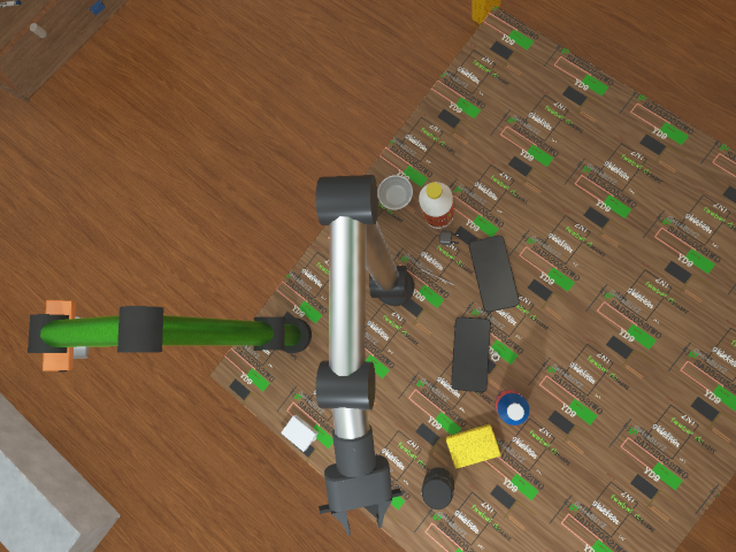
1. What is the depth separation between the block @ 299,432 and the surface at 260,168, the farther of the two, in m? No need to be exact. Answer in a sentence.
The front-to-back separation from the block @ 299,432 back to the surface at 260,168 is 1.0 meters.
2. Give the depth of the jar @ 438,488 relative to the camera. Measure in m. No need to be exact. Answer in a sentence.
The distance between the lens and the jar @ 438,488 is 1.1 meters.
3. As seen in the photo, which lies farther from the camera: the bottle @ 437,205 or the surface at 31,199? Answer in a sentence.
Comparing how far the bottle @ 437,205 and the surface at 31,199 are from the camera, the farther is the surface at 31,199.
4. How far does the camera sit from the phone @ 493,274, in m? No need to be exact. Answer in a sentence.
The phone @ 493,274 has a depth from the camera of 1.2 meters.
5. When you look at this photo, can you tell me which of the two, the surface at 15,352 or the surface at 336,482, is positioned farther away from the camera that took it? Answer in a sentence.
Comparing how far the surface at 15,352 and the surface at 336,482 are from the camera, the farther is the surface at 15,352.
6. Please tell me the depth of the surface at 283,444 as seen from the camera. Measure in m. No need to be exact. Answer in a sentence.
The camera sees the surface at 283,444 at a depth of 2.1 meters.
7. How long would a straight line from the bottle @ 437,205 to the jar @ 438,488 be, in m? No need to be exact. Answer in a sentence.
A string stretched from the bottle @ 437,205 to the jar @ 438,488 would measure 0.6 meters.
